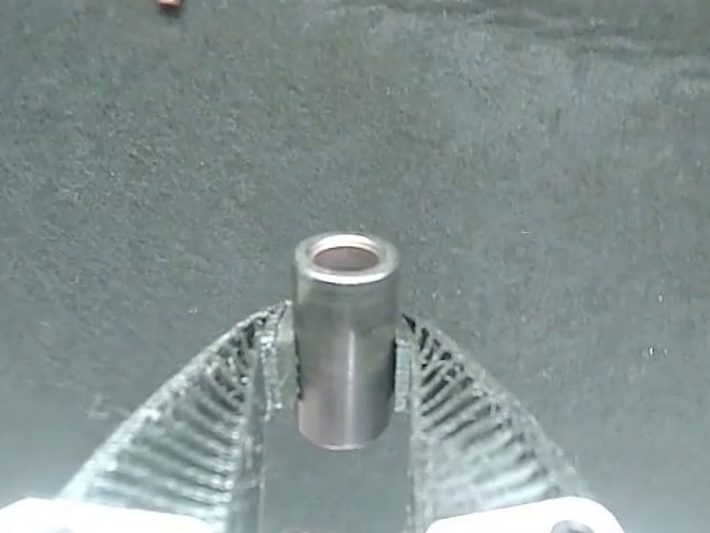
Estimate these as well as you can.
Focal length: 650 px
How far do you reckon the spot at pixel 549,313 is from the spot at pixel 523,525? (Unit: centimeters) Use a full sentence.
The straight-line distance between the spot at pixel 549,313 and the spot at pixel 523,525 is 17.0 cm.
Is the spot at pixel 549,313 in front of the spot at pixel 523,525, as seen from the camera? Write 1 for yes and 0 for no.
0
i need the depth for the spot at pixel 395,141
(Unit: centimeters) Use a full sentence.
Relative to the camera, the spot at pixel 395,141 sits at a depth of 23.9 cm.
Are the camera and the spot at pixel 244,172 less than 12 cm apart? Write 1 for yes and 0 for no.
0
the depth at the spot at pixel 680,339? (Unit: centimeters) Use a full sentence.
The distance between the lens and the spot at pixel 680,339 is 24.0 cm.
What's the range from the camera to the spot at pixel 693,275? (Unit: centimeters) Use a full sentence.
The camera sees the spot at pixel 693,275 at a depth of 23.7 cm.
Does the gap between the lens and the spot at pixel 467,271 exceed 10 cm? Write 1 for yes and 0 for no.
1
